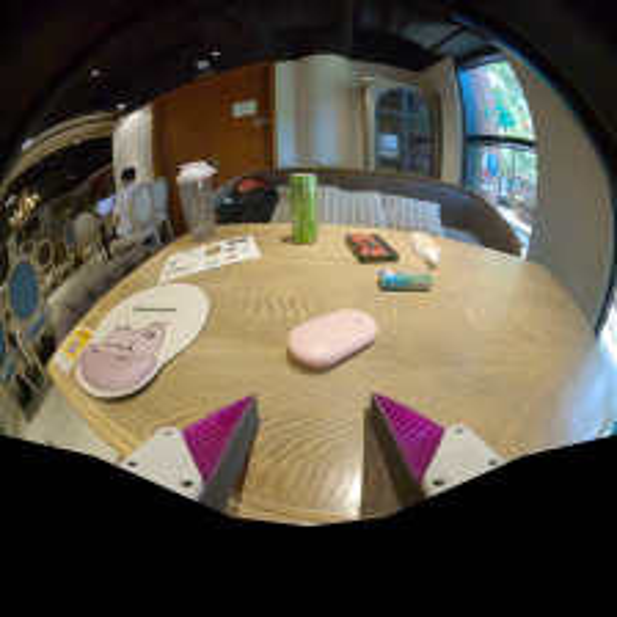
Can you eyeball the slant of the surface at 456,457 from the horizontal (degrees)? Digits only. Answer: 36
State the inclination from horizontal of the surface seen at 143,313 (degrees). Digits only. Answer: 1
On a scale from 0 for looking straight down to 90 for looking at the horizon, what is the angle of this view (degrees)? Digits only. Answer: 53
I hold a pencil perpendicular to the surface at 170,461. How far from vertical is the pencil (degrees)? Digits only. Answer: 33
